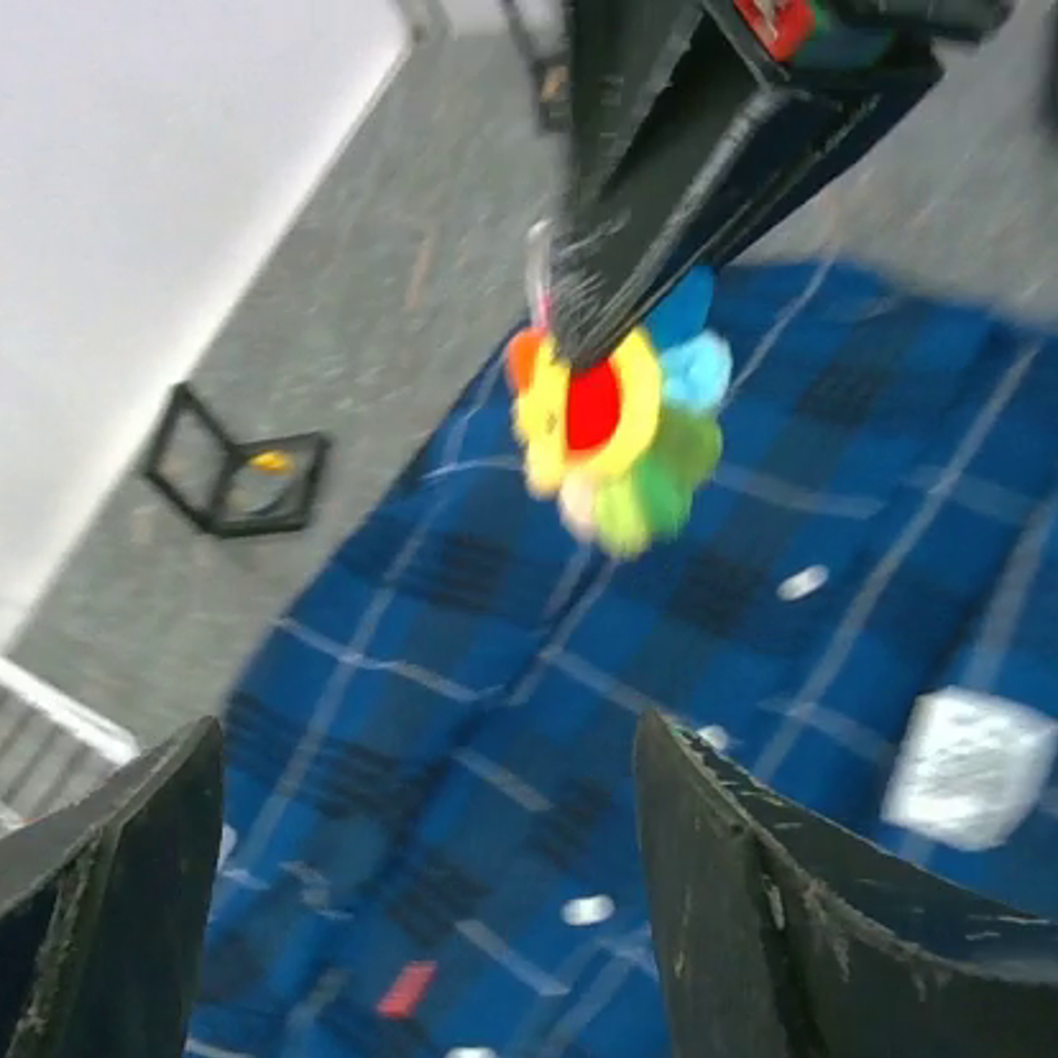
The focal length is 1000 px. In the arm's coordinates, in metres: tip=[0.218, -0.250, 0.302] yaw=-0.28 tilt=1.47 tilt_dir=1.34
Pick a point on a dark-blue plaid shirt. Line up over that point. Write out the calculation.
Dark-blue plaid shirt: at (997, 509)
Where the gripper would land: (805, 1048)
Offset right in the picture ≈ 0.121 m
Offset up in the picture ≈ 0.208 m
Picture right, in the arm's axes = (cos(yaw), sin(yaw)) = (cos(-0.28), sin(-0.28)) = (0.961, -0.276)
Picture up, in the arm's axes = (-sin(yaw), cos(yaw)) = (0.276, 0.961)
Move = offset right * picture right + offset up * picture up = 0.121 * (0.961, -0.276) + 0.208 * (0.276, 0.961) = (0.174, 0.166) m
New position = tip + move = (0.218, -0.250) + (0.174, 0.166) = (0.392, -0.084) m
Distance to move = sqrt(0.174^2 + 0.166^2) = 0.240 m
Lined up already (within 0.02 m)? 0.240 >= 0.02, so no
